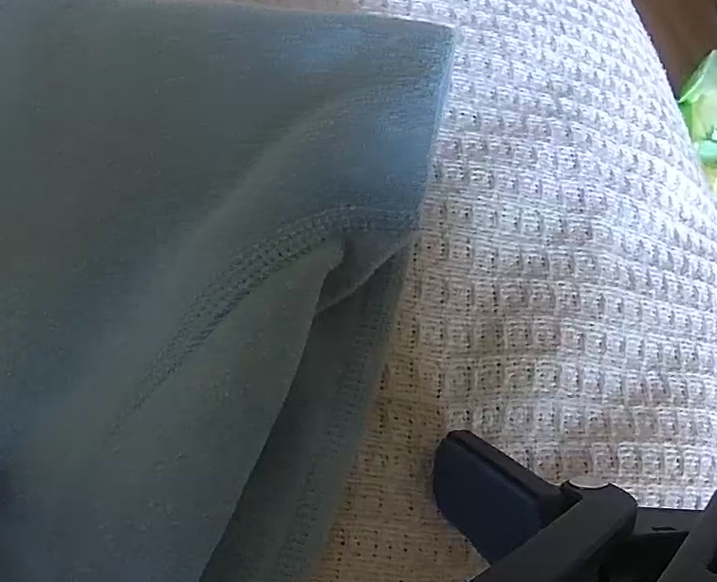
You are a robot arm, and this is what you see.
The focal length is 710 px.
Operator: Estimate depth: the point at (442, 16).
[A] 20.3 cm
[B] 30.4 cm
Robot: A
Operator: Estimate depth: the point at (139, 116).
[A] 2.2 cm
[B] 4.1 cm
[C] 14.2 cm
[D] 7.7 cm
Robot: C
Operator: What is the distance between the camera and the point at (597, 183)?
[A] 8.9 cm
[B] 80.5 cm
[C] 38.7 cm
[D] 18.6 cm
Robot: D
Operator: Figure out the depth difference between the point at (548, 342) and the closer point at (44, 549)
[A] 6.0 cm
[B] 3.2 cm
[C] 11.5 cm
Robot: A
